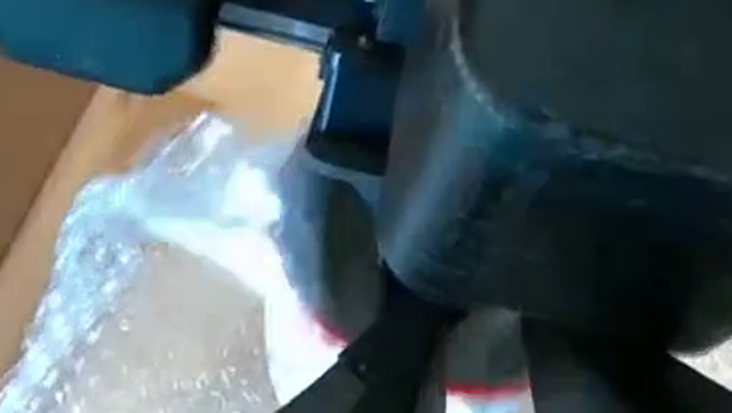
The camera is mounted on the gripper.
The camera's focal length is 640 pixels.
Prompt: Which vertical adjustment, up or down in the camera picture, aims the jaws straight at the bubble wrap sheet at pixel (173, 342)?
Response: Needs to go down.

Prompt: Looking at this frame, should the TCP go left to align with the bubble wrap sheet at pixel (173, 342)?
Response: Yes.

Prompt: Is the bubble wrap sheet at pixel (173, 342) still farther away than 6 cm along the line the tool tip is pointing?
Response: Yes.

